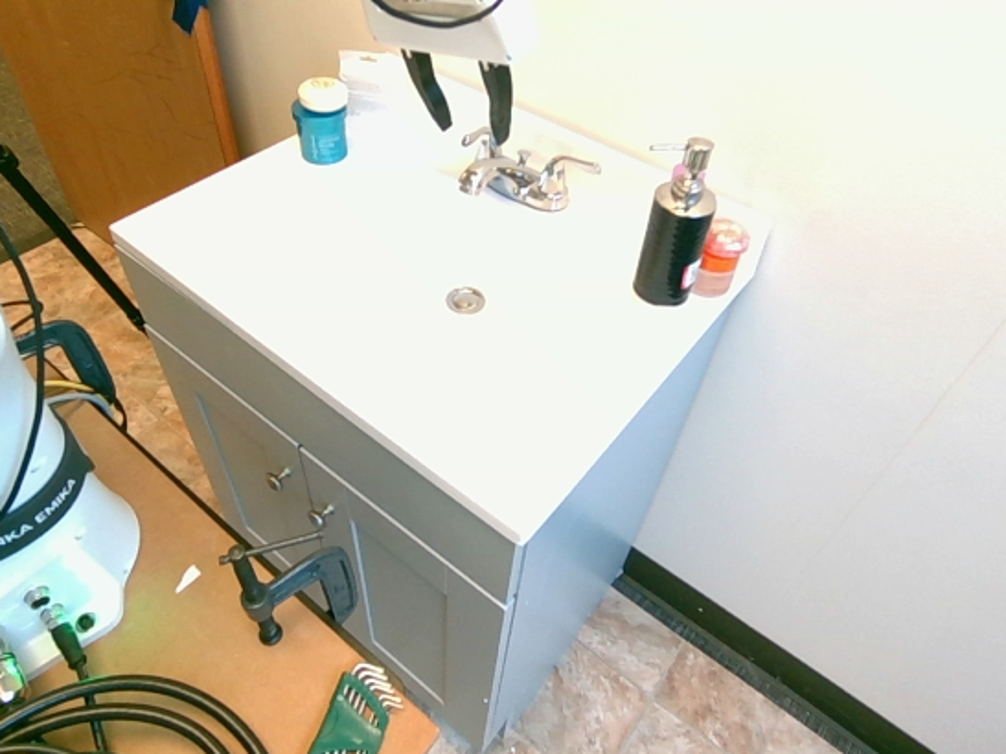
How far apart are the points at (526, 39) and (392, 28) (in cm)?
16.1
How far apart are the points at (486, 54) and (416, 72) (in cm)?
11.4
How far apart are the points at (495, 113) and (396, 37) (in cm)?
12.9
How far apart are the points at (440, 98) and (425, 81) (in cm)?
2.5
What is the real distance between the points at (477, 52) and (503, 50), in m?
0.035
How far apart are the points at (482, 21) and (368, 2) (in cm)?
15.5
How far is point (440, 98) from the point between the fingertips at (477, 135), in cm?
5.5
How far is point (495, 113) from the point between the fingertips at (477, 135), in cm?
6.2
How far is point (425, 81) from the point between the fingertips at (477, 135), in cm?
7.5
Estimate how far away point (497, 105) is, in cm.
69.5
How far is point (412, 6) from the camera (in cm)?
68.1
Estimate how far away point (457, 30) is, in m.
0.656
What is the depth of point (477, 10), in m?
0.627
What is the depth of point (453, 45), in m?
0.672
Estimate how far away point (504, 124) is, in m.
0.714
